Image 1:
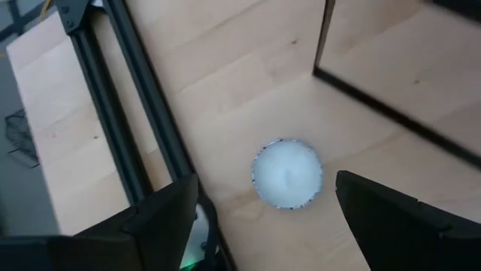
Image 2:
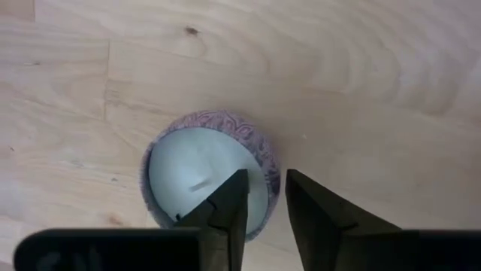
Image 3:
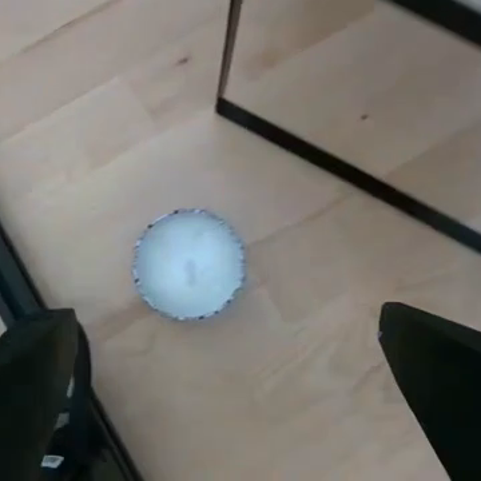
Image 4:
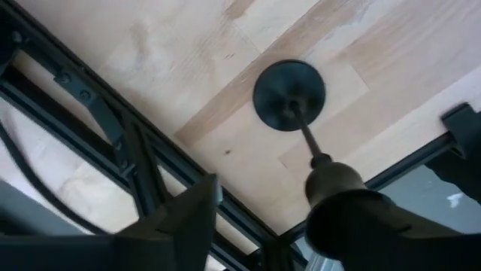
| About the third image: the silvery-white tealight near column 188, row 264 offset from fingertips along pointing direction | 11.1 cm |
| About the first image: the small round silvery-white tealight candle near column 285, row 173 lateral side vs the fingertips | Right |
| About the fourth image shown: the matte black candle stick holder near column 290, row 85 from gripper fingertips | 13.4 cm |
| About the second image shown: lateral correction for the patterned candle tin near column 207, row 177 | Left |
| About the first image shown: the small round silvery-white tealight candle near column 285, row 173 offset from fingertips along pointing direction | 8.4 cm |
